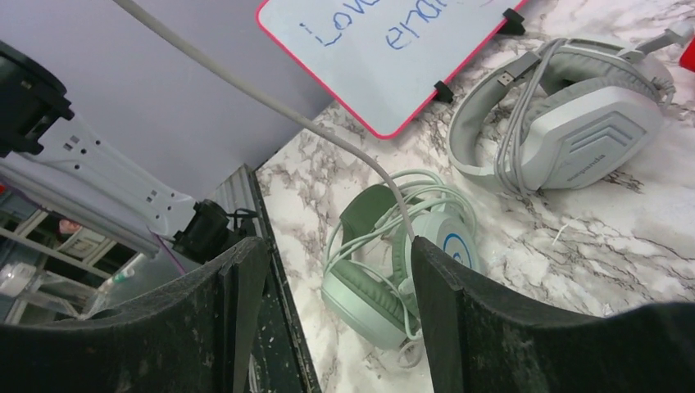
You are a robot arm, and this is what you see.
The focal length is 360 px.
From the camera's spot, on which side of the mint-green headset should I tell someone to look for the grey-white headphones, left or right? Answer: Right.
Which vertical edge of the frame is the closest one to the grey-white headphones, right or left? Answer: Right.
